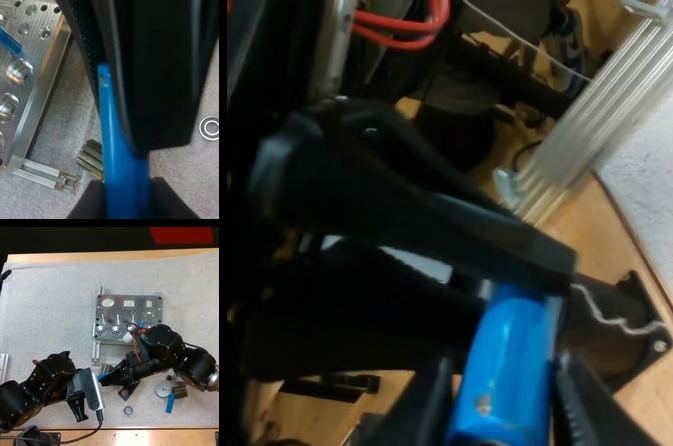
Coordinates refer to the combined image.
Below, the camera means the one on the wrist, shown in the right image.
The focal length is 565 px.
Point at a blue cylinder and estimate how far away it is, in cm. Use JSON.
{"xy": [505, 372], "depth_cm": 9.5}
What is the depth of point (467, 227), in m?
0.132
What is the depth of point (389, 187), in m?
0.129
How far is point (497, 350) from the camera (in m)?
0.101
